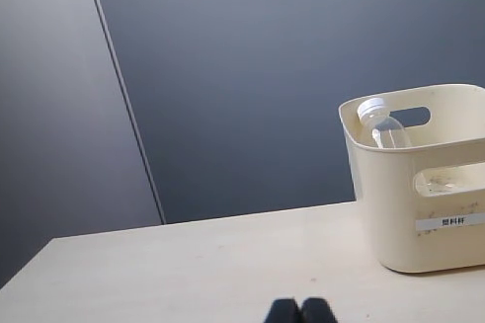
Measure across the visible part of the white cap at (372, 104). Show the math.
Physical size ≈ 3.7 cm
Edge pixels: (357, 112), (383, 100)
Size in pixels = √((383 - 357)² + (112 - 100)²) = 29 px
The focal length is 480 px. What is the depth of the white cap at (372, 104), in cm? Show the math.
Distance from the camera = focal length · physical size / size in pixels = 480 · 3.7 / 29 = 61.2 cm
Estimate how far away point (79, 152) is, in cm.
105.0
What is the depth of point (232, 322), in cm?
49.9
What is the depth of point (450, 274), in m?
0.524
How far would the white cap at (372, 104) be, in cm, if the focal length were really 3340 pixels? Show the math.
Distance from the camera = focal length · physical size / size in pixels = 3340 · 3.7 / 29 = 426.1 cm
